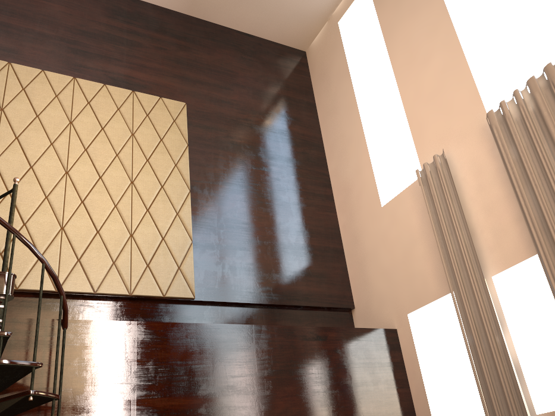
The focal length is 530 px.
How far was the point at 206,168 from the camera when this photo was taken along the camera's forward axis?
5788 mm

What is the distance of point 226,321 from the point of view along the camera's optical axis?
509 cm

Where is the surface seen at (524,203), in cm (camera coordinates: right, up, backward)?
(186, 3, -394)

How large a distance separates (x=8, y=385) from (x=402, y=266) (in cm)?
353

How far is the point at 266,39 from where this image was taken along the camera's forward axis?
735 centimetres

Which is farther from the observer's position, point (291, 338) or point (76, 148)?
point (76, 148)

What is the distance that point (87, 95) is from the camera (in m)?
5.48

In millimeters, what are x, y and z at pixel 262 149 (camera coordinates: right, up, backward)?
(-184, 699, -6311)

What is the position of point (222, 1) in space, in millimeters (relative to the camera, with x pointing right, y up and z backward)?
(-699, 2615, -6726)

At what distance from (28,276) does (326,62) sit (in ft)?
15.0

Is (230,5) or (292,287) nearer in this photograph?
(292,287)

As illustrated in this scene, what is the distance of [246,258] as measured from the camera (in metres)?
5.46

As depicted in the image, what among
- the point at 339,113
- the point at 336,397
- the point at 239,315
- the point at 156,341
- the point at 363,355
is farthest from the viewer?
the point at 339,113

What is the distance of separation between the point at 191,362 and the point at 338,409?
4.40 ft

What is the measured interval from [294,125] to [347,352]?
3.15 metres

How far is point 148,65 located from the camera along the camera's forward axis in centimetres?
612

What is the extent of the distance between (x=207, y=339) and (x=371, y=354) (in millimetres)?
1608

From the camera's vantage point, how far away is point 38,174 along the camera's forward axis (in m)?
4.82

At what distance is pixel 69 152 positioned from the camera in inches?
200

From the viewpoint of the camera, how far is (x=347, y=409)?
448 centimetres

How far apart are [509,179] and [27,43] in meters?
4.84

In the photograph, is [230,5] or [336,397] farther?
[230,5]

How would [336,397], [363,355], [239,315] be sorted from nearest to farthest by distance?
1. [336,397]
2. [363,355]
3. [239,315]
